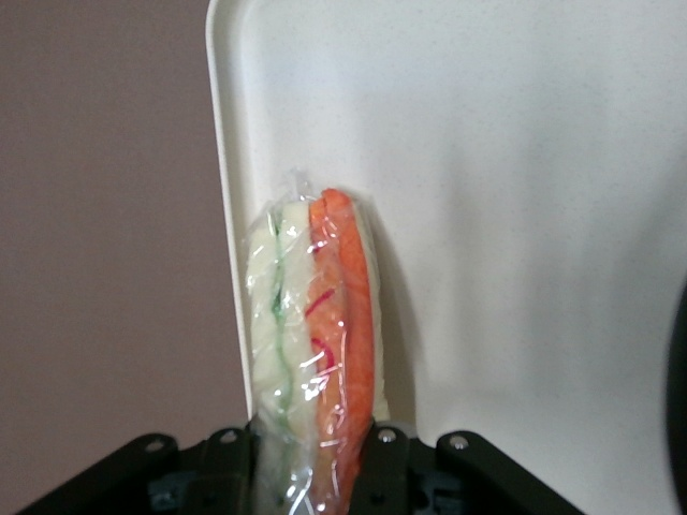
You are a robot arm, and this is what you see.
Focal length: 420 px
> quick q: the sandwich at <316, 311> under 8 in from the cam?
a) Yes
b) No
a
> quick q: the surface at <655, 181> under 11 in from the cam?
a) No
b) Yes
b
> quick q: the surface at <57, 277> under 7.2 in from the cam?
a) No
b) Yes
a
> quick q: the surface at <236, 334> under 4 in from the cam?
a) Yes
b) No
b
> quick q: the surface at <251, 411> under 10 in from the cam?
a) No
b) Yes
b
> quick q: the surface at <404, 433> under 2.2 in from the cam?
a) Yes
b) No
b
